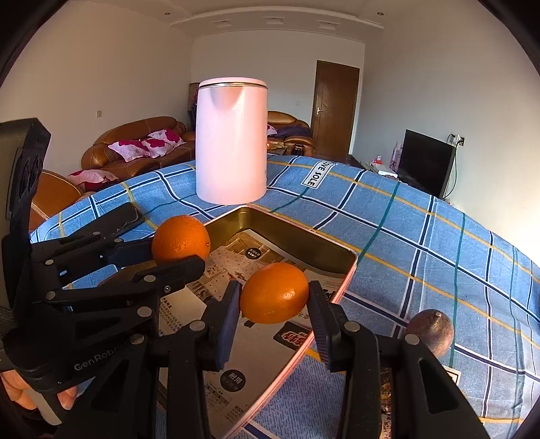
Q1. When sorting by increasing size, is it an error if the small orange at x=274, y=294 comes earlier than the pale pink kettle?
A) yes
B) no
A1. B

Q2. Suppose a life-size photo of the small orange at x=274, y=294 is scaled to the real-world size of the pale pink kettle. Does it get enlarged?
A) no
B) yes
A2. B

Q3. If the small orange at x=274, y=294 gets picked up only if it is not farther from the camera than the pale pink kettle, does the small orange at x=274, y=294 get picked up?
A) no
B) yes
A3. B

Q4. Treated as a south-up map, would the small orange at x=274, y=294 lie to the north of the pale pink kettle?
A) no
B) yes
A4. B

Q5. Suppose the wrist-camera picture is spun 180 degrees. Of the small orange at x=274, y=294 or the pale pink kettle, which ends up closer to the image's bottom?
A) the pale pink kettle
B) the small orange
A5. A

